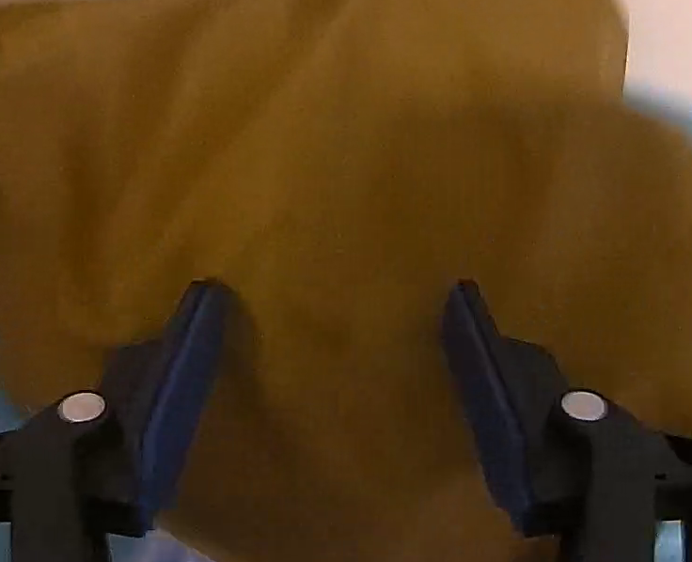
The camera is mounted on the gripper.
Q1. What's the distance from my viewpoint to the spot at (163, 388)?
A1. roughly 8.3 centimetres

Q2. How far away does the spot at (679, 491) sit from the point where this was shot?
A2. roughly 6.6 centimetres

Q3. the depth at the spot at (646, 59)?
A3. roughly 22.4 centimetres

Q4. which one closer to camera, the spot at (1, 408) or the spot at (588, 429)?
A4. the spot at (588, 429)

